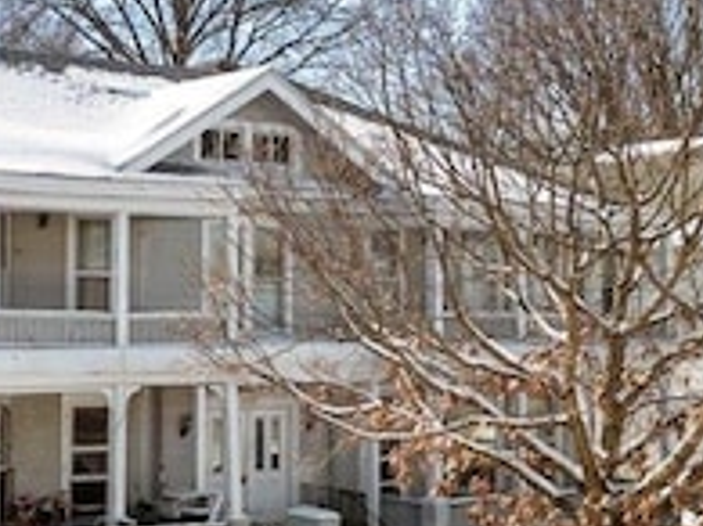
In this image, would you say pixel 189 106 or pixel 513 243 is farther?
pixel 189 106

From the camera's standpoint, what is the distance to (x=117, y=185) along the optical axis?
19.6 metres

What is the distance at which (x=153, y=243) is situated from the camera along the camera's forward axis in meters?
22.2

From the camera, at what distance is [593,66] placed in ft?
43.5

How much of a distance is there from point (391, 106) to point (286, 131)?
29.2 ft

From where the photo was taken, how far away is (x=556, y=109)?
13774mm

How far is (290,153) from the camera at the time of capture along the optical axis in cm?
2265

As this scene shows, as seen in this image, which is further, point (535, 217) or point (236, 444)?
point (236, 444)

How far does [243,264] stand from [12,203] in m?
3.63

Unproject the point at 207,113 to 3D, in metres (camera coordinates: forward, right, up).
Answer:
(21.16, -2.19, 2.26)

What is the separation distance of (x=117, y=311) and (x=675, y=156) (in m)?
9.55

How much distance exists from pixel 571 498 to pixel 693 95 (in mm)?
3840

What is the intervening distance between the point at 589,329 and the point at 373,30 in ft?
11.8

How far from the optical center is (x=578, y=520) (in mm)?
11591

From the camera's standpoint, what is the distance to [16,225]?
68.0ft

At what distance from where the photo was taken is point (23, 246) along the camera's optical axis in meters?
20.9

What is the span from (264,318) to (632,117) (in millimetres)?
9501

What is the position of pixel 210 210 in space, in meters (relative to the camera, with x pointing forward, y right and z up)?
(20.69, -2.09, 0.78)

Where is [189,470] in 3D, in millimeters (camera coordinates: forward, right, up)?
(22605, -2640, -3366)

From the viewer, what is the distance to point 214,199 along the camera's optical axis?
2051 cm

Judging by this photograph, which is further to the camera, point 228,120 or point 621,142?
point 228,120
